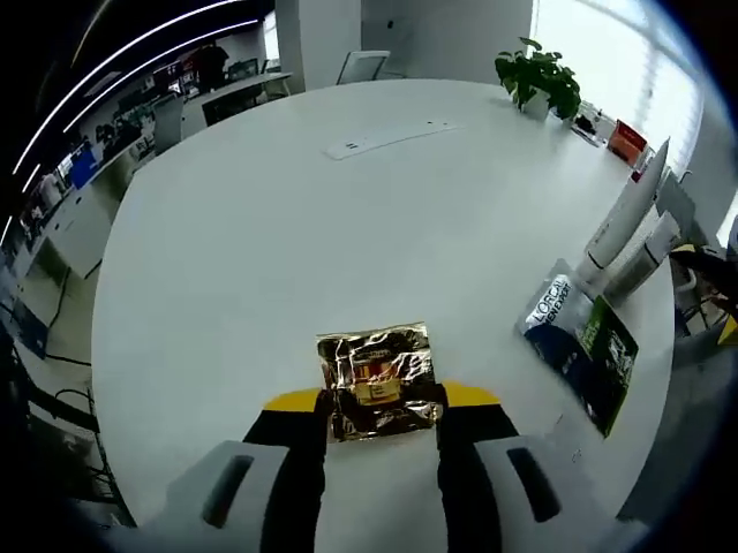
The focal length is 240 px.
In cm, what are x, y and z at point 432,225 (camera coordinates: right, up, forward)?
(5.9, 5.1, 23.9)

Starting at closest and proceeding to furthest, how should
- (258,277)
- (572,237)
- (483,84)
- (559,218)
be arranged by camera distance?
(258,277) < (572,237) < (559,218) < (483,84)

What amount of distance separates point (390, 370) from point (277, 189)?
0.265 metres

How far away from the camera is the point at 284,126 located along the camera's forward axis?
437 mm

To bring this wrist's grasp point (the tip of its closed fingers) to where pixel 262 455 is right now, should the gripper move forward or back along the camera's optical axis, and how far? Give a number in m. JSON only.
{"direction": "back", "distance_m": 0.072}

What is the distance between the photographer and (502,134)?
429 millimetres

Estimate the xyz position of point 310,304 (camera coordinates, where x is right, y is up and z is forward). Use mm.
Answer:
(-51, -23, 188)

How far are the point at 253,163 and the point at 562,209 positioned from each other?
49.0 cm

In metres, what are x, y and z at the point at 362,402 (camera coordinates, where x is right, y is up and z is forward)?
(-0.006, -0.065, 0.112)

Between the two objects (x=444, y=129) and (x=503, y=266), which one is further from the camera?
(x=444, y=129)

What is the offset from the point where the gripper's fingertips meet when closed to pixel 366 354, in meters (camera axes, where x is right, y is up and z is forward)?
(-0.002, 0.009, 0.000)

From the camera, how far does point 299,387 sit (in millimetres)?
149

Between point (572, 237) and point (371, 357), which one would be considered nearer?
point (371, 357)

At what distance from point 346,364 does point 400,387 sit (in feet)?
0.101

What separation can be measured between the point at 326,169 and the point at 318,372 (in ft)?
0.851

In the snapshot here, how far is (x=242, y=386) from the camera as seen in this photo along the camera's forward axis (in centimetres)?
14.7

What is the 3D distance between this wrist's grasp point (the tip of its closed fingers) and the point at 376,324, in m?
0.056

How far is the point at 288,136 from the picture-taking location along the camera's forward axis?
1.292 feet

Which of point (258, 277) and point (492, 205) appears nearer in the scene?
point (258, 277)

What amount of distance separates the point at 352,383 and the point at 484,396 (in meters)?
0.066

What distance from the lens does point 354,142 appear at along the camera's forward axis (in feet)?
1.177

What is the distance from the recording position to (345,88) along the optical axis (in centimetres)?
67.2

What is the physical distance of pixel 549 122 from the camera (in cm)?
63.5

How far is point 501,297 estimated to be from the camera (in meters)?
0.189

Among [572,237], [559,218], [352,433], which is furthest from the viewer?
[559,218]

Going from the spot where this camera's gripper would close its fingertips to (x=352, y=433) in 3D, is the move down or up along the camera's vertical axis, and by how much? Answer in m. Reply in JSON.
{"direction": "down", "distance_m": 0.032}

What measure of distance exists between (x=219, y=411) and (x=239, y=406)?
0.063 feet
